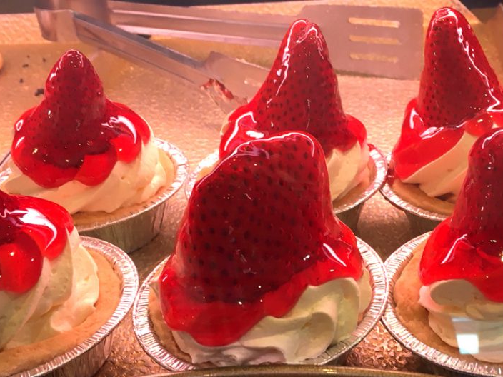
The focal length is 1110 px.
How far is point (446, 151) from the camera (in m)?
0.45
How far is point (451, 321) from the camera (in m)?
0.37
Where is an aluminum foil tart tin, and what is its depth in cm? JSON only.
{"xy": [323, 358], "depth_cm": 36.2}
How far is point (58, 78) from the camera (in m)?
0.45
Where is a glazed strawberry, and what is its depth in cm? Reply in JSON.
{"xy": [255, 240], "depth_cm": 34.7}
